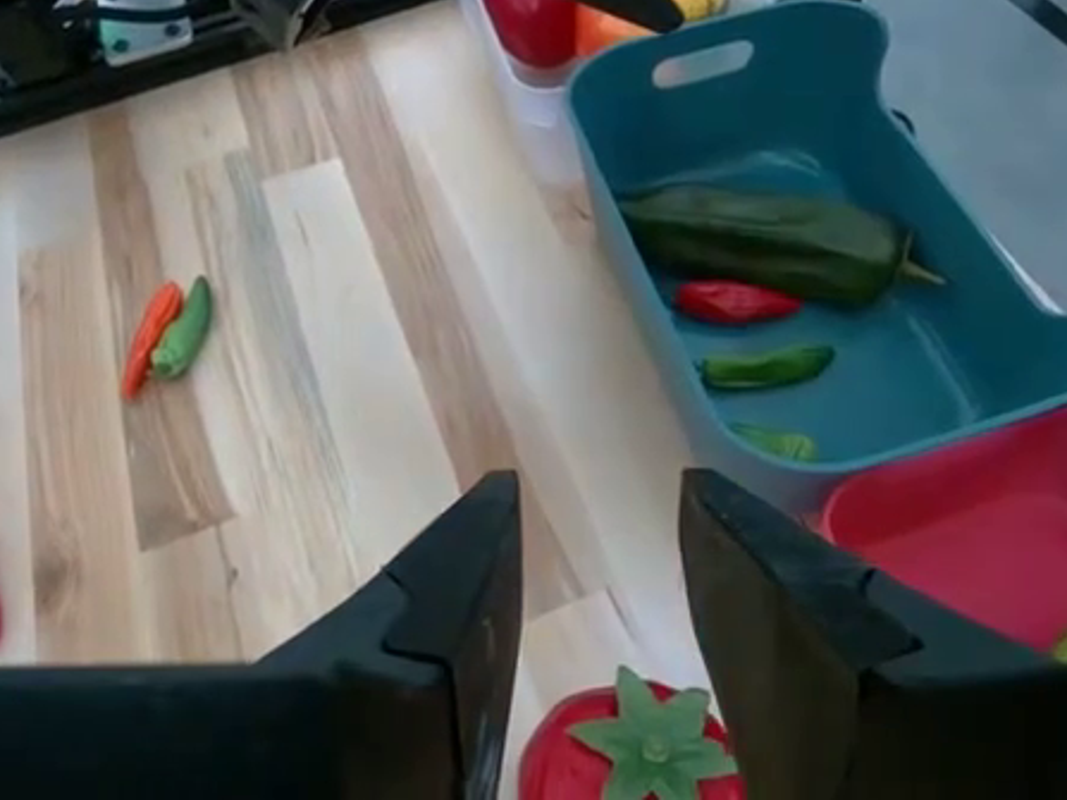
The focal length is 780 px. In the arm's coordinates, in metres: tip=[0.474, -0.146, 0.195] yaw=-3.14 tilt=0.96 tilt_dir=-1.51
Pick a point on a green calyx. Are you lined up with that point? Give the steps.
Green calyx: at (636, 748)
Where the gripper would land if lowered straight down: (606, 707)
Offset right in the image ≈ 0.007 m
Offset up in the image ≈ -0.012 m
Image right, in the arm's axes = (cos(yaw), sin(yaw)) = (cos(-3.14), sin(-3.14)) = (-1.000, -0.002)
Image up, in the arm's axes = (-sin(yaw), cos(yaw)) = (0.002, -1.000)
Move = offset right × image right + offset up × image up = 0.007 × (-1.000, -0.002) + (-0.012) × (0.002, -1.000) = (-0.007, 0.012) m
Target = tip + move = (0.474, -0.146) + (-0.007, 0.012) = (0.467, -0.134) m
Distance to move = √((-0.007)² + 0.012²) = 0.014 m
Lined up (within 0.02 m)? 0.014 < 0.02, so yes
